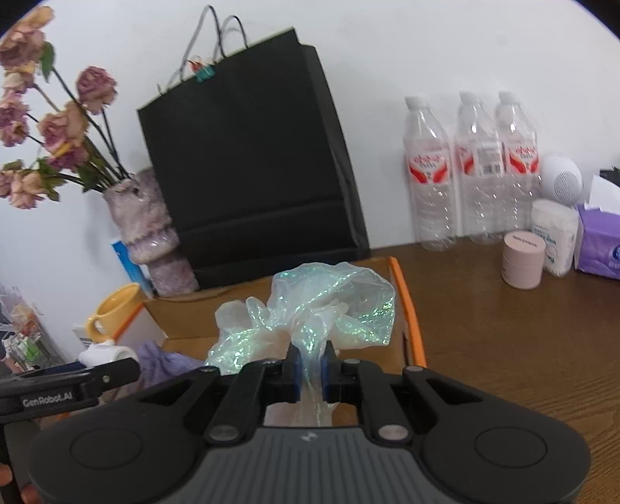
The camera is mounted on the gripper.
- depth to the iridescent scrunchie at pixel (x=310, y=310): 14.1 cm
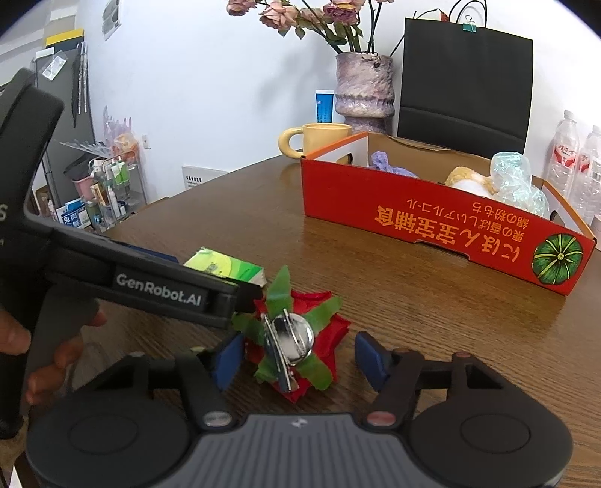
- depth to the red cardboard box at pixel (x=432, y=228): 25.0 cm
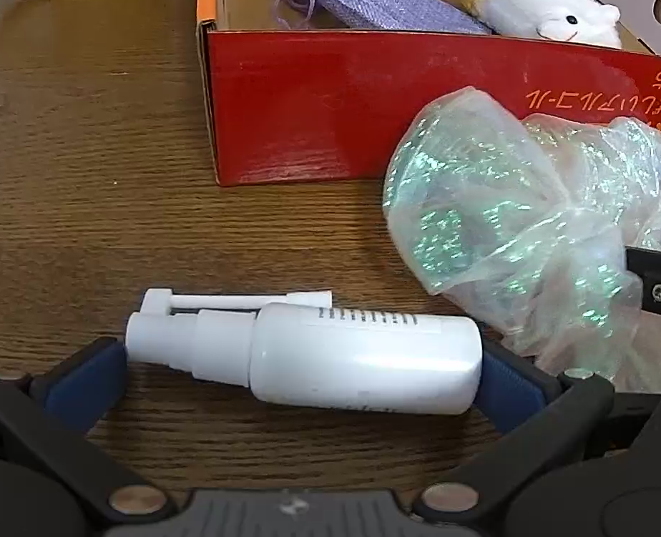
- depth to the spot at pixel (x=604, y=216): 14.7 cm
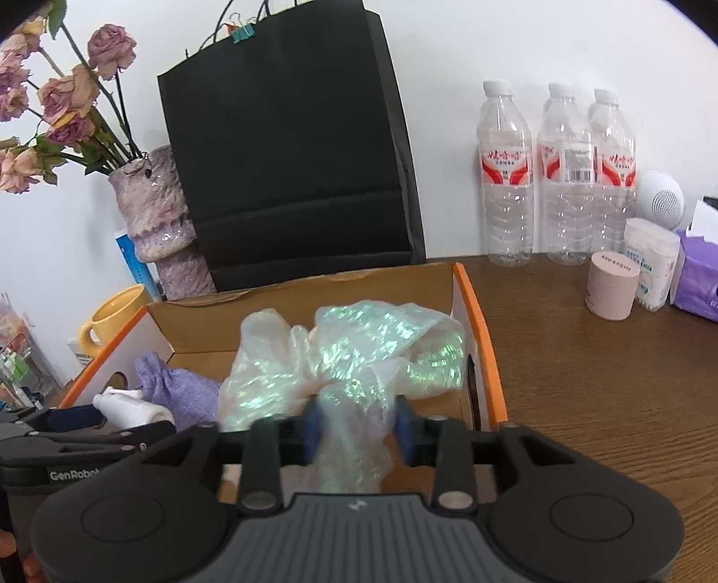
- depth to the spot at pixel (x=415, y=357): 15.2 cm
